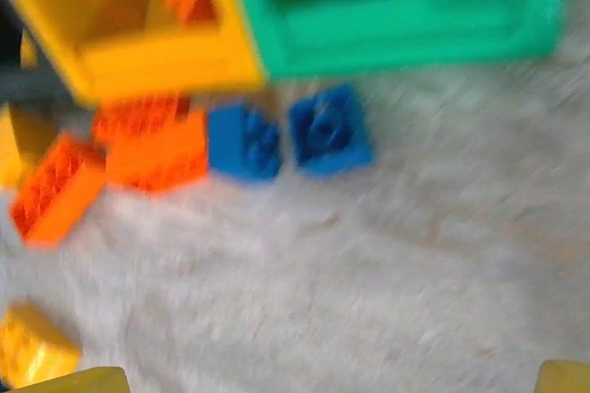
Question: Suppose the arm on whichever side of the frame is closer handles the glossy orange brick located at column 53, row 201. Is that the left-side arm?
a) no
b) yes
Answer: b)

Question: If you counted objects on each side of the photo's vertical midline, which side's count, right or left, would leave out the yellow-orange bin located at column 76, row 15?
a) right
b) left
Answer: a)

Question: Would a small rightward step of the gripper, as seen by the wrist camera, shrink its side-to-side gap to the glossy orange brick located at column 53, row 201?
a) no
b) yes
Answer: a)

